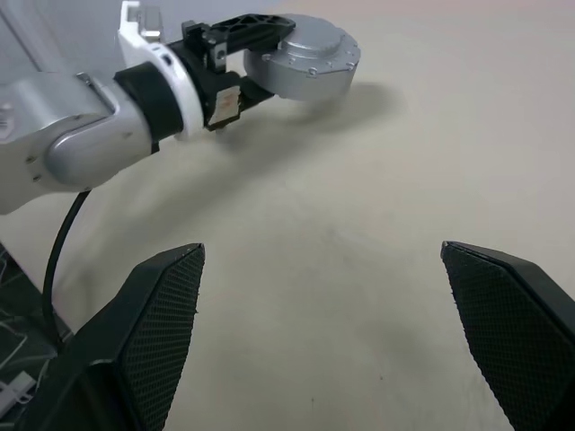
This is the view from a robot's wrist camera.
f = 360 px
(1) How far apart are the closed grey motor assembly at pixel (301, 55) and the surface at (372, 208) in real space, point to point?
1: 11 cm
2: 5 cm
Solution: 1
(2) State how much farther from the camera the surface at (378, 242) is than the surface at (490, 354).
1: 21 cm
2: 14 cm
Solution: 2
(3) If I'm looking through this camera, how far away is the closed grey motor assembly at pixel (301, 55)?
1: 14 cm
2: 35 cm
3: 22 cm
Solution: 3
(4) From the camera's point of view, which is nearer: the surface at (275, 203) or the surface at (493, 371)?
1: the surface at (493, 371)
2: the surface at (275, 203)
Solution: 1
(5) camera to the surface at (365, 370) distance pls
1: 8 cm
2: 2 cm
3: 4 cm
4: 16 cm
Solution: 4
(6) How far off is the surface at (290, 81) from whoever took this picture?
1: 45 cm
2: 11 cm
3: 23 cm
Solution: 3
(7) Can you tell how far the surface at (372, 208) is from the camera?
1: 23 cm
2: 13 cm
Solution: 1
